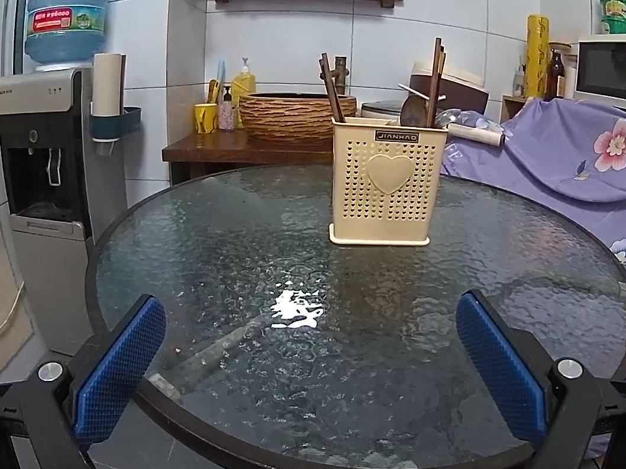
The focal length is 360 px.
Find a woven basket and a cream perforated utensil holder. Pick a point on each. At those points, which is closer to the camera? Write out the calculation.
Woven basket: at (271, 116), depth ~ 103.5 cm
Cream perforated utensil holder: at (386, 170), depth ~ 43.1 cm
Comparison: 43.1 < 103.5
Answer: cream perforated utensil holder
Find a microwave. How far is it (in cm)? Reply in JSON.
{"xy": [603, 76], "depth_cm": 87.3}
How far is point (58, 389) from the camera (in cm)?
6.2
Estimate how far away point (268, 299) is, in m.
0.345
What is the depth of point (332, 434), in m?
0.196
